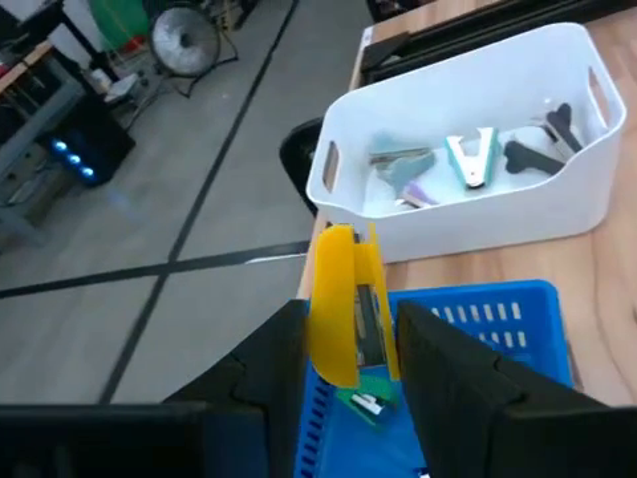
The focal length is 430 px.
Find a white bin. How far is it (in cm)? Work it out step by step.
Pixel: (551, 199)
Edges: (320, 211), (625, 108)
Span in pixels = √((625 - 320)² + (211 - 108)²) = 322 px
Physical span ≈ 18.5 cm
Distance = focal length × physical span / span in pixels = 430 × 18.5 / 322 = 24.7 cm
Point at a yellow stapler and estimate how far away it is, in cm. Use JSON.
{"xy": [343, 308], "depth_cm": 10.3}
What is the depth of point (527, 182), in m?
0.323
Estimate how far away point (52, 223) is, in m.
3.066
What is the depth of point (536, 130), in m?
0.339
